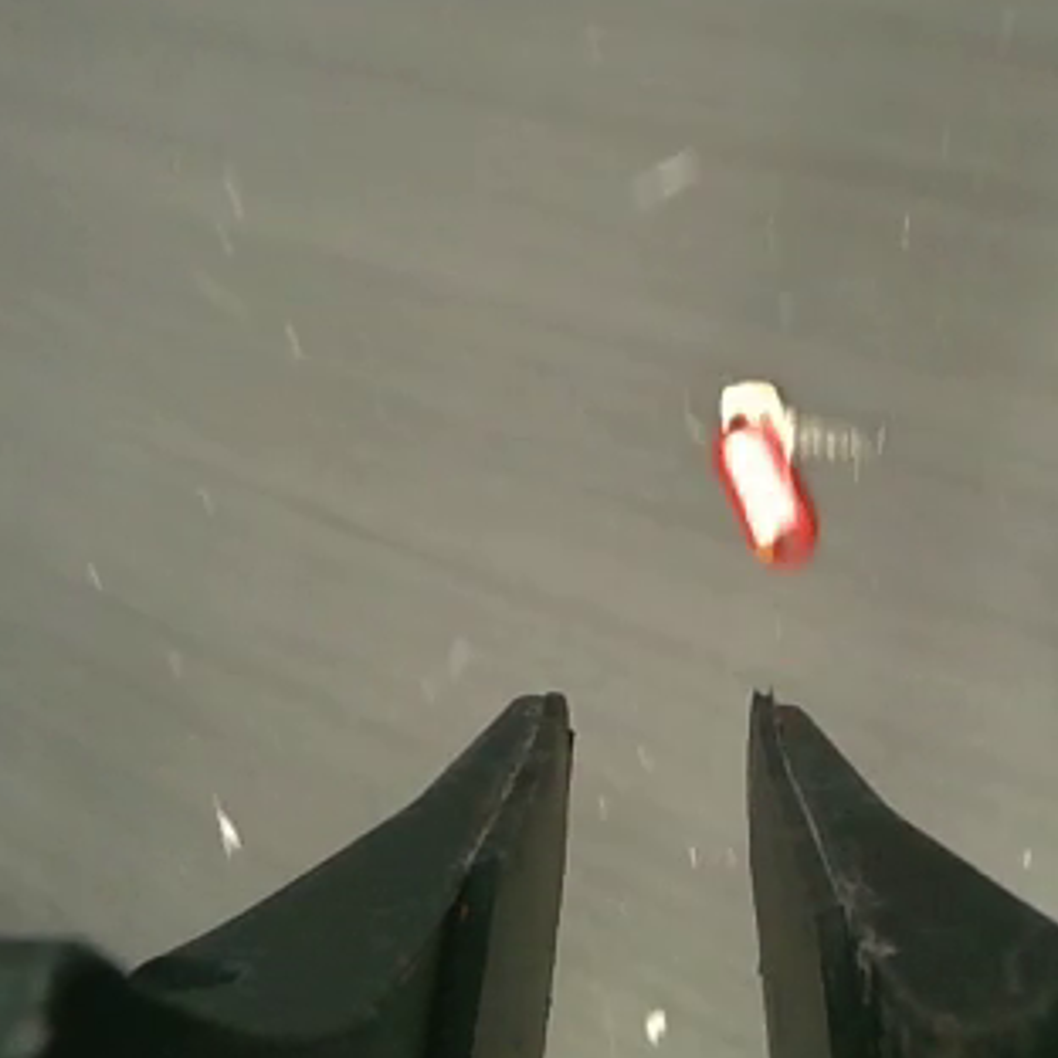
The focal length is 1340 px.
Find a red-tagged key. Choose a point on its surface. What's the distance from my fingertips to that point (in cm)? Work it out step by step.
Where the fingertips would meet: pixel (654, 724), depth: about 14.9 cm
Red-tagged key: pixel (771, 500), depth: about 40.6 cm
Ahead = object depth - fingertip depth = 40.6 - 14.9 = 25.7 cm
Right of the fingertips: about 3.2 cm
Down from the fingertips: about -3.7 cm
Straight-line distance = sqrt(ahead^2 + right^2 + down^2) = sqrt(25.7^2 + 3.2^2 + (-3.7)^2) = 26.2 cm
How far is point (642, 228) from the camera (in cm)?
43.2
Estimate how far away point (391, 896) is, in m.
0.088
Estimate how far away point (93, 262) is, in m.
0.547
